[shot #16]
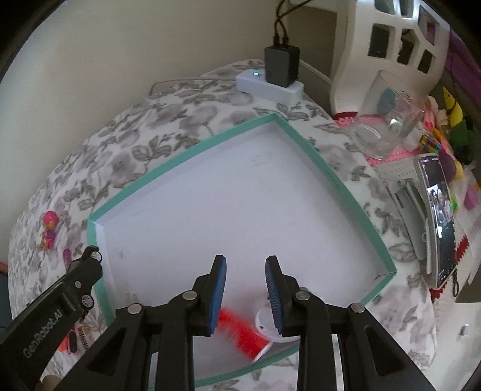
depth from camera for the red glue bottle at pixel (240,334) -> 14.1 cm.
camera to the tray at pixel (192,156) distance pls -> 21.4 cm.
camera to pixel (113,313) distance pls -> 15.6 cm.
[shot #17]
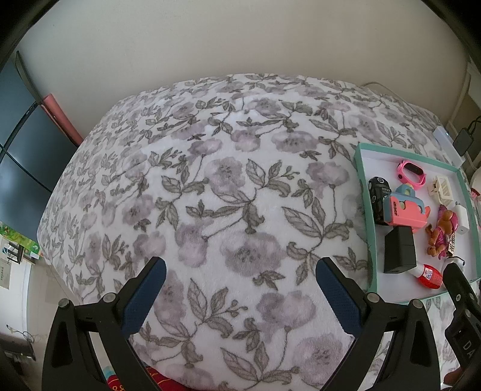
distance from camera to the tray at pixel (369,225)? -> 18.9 cm.
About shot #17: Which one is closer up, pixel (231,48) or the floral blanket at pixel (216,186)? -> The floral blanket at pixel (216,186).
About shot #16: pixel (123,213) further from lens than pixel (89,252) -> Yes.
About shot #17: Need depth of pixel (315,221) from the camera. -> 22.6 cm.
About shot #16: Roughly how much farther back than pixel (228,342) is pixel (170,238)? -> 4.7 cm.
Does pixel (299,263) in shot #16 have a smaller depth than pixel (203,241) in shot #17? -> Yes.
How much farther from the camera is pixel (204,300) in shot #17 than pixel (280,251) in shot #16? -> 2.8 cm.
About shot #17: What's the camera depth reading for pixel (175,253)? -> 24.0 cm.
